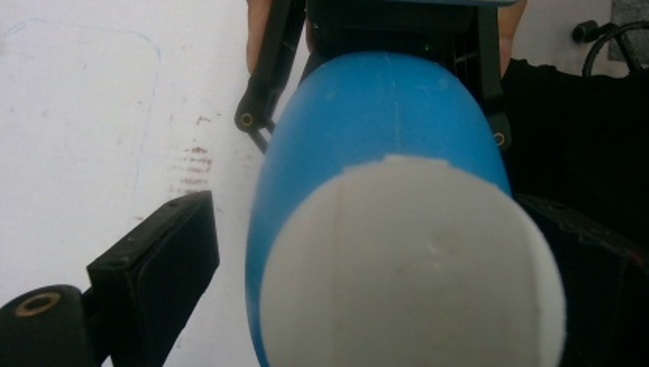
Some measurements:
Operator: Where in the image can you see the white cap?
Robot: (415, 270)
Operator: What is the distance between the camera and point (584, 341)? A rough figure will do.
Robot: Roughly 8 centimetres.
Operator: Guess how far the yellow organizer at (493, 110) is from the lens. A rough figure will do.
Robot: No yellow organizer visible.
Operator: Is the distance from the camera to point (612, 64) smaller than the distance from the camera to point (130, 253)?
Robot: Nope.
